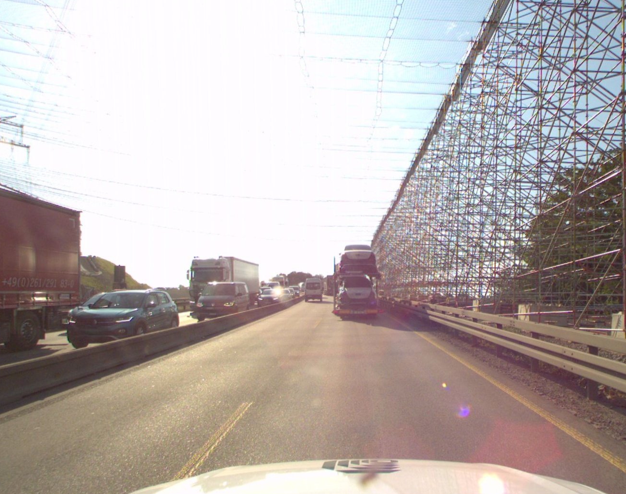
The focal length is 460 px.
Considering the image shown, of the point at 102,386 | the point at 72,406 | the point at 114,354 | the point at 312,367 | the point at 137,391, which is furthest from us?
the point at 114,354

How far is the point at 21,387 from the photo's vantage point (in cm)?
699

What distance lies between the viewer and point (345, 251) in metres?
22.9

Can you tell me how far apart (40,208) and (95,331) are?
384cm

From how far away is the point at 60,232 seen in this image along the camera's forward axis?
14.4m

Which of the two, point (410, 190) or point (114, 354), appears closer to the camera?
point (114, 354)

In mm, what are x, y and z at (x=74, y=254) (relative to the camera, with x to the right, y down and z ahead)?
(-7161, 270, 14984)

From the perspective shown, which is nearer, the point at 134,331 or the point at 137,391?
the point at 137,391

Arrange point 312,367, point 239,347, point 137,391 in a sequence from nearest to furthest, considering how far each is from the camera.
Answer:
point 137,391 → point 312,367 → point 239,347

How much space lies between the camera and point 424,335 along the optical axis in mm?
14278

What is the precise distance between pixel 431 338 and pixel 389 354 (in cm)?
367

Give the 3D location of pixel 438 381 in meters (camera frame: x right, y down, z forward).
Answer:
(2.05, 2.12, 7.13)

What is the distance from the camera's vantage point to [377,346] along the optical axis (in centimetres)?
1171

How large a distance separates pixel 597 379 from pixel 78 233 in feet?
48.2

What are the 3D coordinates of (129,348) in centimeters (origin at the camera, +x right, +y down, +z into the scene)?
(-386, 218, 1025)

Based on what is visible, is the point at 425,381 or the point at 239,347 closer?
the point at 425,381

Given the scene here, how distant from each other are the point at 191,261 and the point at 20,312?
20272mm

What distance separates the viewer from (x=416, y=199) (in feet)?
174

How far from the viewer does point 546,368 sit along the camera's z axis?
7.75 metres

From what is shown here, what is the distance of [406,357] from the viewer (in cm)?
975

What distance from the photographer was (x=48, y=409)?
6230 mm

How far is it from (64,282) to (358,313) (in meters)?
12.7

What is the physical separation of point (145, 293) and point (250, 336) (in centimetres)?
345
